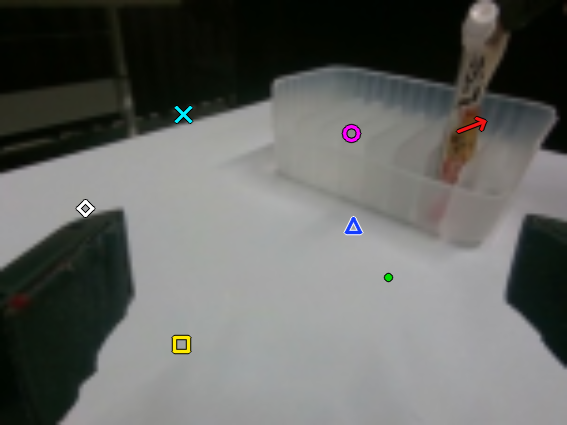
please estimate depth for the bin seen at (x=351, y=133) 33.9 cm.
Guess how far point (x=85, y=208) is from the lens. 33.5 cm.
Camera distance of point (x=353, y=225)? 32.9 cm.
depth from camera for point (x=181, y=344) 21.8 cm.
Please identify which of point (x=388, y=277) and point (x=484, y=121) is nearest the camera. Point (x=388, y=277).
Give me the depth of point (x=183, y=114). 261.1 cm.
